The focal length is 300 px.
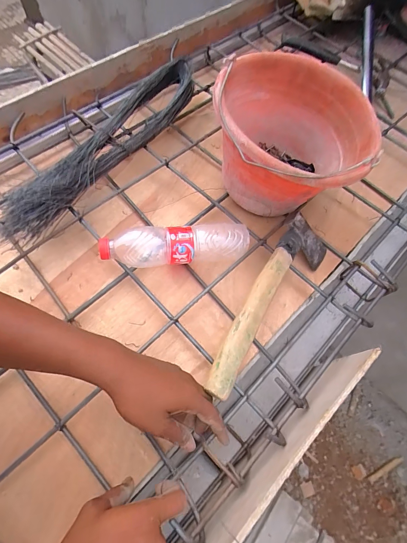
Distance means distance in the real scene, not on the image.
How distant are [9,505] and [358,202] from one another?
70.3 centimetres

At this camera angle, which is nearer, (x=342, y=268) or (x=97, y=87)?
(x=342, y=268)

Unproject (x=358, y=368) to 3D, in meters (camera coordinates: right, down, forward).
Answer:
(0.188, 0.119, 0.361)

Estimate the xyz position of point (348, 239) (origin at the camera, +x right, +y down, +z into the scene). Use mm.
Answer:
(266, -58, 545)

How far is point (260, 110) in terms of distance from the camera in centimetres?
52.2

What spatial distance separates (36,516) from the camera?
13.89 inches

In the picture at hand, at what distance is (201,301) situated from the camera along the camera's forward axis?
482 mm

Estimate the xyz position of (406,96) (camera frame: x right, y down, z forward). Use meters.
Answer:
(0.489, -0.421, 0.714)

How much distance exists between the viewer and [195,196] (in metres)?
0.555

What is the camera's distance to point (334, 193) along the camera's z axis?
1.849 feet

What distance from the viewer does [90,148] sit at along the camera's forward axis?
0.523 meters

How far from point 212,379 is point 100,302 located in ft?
0.750

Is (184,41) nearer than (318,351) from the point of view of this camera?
No

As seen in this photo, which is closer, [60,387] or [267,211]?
[60,387]

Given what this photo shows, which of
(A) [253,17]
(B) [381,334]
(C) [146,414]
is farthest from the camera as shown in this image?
(B) [381,334]

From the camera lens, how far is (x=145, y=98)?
57.9 cm

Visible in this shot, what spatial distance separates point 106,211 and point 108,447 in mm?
385

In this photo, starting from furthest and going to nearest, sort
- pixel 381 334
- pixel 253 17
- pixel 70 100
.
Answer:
pixel 381 334 > pixel 253 17 > pixel 70 100

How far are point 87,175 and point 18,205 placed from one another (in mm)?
114

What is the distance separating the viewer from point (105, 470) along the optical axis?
0.373 metres

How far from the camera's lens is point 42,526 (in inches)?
13.73

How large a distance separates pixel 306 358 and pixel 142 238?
34.3 centimetres

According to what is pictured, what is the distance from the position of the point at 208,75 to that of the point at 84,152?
43.1 centimetres
